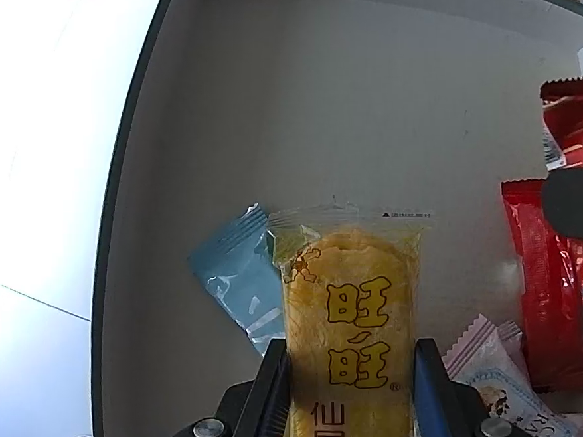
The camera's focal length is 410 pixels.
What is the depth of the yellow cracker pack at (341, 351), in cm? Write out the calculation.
Physical span: about 3.4 cm
Endpoints: (287, 350), (412, 353)
Span in pixels = sqrt((412 - 287)^2 + (353 - 350)^2) = 125 px
Depth = focal length * physical span / span in pixels = 410 * 3.4 / 125 = 11.2 cm
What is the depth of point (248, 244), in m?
0.152
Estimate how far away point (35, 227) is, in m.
0.161
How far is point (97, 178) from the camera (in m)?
0.165
